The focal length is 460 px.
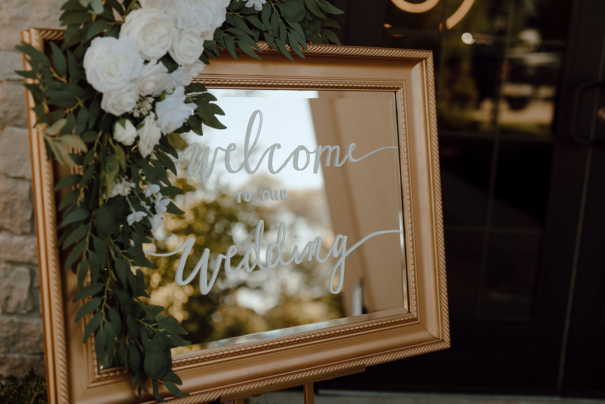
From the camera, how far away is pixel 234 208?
92cm

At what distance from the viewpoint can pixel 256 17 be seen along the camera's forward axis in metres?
0.92

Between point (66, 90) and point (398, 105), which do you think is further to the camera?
point (398, 105)

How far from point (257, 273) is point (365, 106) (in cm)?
44

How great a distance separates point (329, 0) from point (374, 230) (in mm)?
909

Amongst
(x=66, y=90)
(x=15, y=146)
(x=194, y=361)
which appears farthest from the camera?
(x=15, y=146)

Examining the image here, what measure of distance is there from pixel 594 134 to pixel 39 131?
178 cm

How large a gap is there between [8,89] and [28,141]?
0.14 m

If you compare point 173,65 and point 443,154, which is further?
point 443,154

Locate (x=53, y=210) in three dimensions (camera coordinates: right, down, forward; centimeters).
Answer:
(-40, 1, 75)

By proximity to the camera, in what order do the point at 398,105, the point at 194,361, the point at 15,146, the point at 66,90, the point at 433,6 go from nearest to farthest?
the point at 66,90 → the point at 194,361 → the point at 398,105 → the point at 15,146 → the point at 433,6

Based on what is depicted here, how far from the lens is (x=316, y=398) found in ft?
5.84

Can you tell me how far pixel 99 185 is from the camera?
0.76 meters

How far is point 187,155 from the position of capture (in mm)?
881

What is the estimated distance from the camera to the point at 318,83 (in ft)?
3.20

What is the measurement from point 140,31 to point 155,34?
0.02m

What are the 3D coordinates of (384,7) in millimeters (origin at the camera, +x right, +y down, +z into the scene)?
(285, -674, 1592)

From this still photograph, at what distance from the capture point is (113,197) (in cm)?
78

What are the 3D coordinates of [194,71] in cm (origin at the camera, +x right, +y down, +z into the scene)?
(-19, -23, 83)

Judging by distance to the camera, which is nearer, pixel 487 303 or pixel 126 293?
pixel 126 293

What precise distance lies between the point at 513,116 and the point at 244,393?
1448mm

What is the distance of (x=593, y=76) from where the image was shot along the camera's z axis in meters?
1.66

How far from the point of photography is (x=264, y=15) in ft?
3.04
